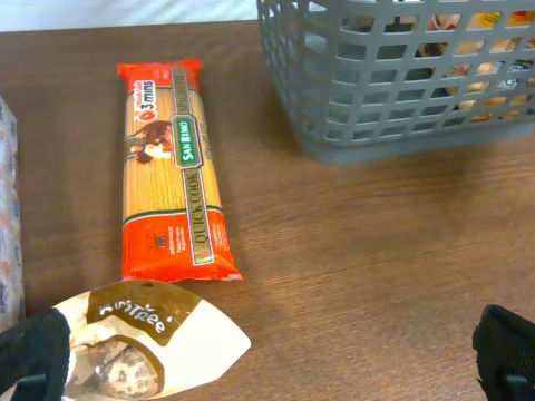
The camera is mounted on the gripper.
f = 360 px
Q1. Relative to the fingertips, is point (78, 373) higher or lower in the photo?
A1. In the photo, point (78, 373) appears lower than the fingertips.

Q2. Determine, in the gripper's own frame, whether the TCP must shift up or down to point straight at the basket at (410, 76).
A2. In the gripper's frame, the vertical direction toward the basket at (410, 76) is up.

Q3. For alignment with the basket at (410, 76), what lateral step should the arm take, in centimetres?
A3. Estimate: 10 centimetres right.

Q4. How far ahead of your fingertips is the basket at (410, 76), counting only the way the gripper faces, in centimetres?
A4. 26 centimetres or so.

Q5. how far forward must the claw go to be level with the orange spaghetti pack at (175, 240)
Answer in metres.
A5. Roughly 0.17 metres ahead of the tips.

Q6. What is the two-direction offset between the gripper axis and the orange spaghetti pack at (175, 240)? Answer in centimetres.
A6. Move the gripper 9 centimetres left and 8 centimetres down.

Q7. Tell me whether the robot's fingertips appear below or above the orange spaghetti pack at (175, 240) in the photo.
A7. The robot's fingertips appear below the orange spaghetti pack at (175, 240) in the photo.

